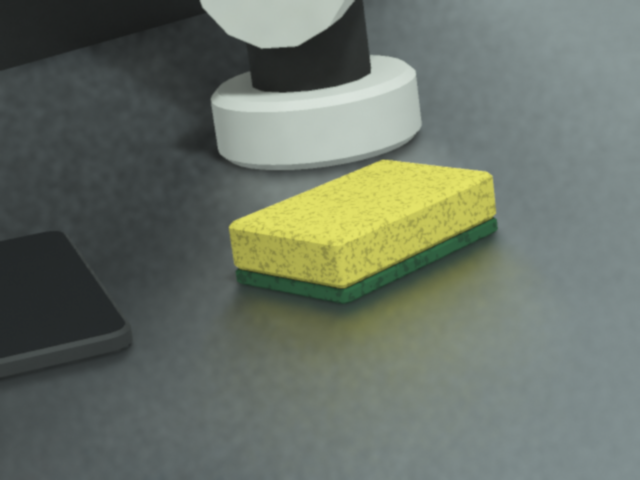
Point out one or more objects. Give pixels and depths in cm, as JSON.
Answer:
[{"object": "sponge", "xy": [363, 230], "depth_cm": 66.9}]

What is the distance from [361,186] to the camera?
72.5cm

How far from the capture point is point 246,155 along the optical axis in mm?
872

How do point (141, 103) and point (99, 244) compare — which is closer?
point (99, 244)

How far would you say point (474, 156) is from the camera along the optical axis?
2.771ft

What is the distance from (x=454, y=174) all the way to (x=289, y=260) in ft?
0.290

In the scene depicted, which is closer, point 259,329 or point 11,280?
point 259,329

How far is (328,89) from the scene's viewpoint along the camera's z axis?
2.846 ft

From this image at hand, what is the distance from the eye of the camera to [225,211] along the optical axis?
810mm

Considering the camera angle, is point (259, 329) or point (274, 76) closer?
point (259, 329)

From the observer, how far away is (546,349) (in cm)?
59.6

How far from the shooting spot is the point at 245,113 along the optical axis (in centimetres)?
86.3

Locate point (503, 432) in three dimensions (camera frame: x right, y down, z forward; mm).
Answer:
(57, 59, 536)

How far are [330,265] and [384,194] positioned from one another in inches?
2.28

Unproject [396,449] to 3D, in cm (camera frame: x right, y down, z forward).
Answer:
(2.4, 6.4, 53.5)

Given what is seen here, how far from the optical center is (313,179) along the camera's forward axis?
0.843 m

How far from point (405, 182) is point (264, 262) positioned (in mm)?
73

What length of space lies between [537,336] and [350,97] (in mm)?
273
